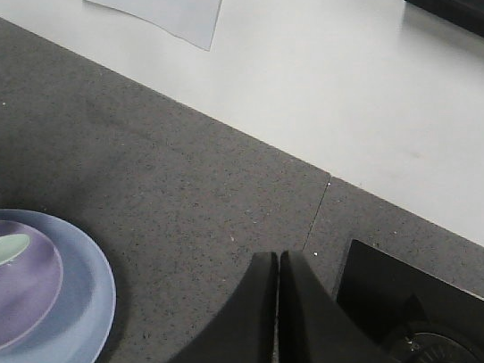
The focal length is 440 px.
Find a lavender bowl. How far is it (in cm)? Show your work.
Position in the image: (29, 281)
Opposite edges: (29, 226), (29, 331)
Apparent span = 331 − 226 = 105 px
True span ≈ 9.9 cm
Distance from the camera = focal length × true span / apparent span = 440 × 9.9 / 105 = 41.5 cm
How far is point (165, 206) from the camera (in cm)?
56.5
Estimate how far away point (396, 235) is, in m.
0.651
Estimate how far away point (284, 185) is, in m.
0.650
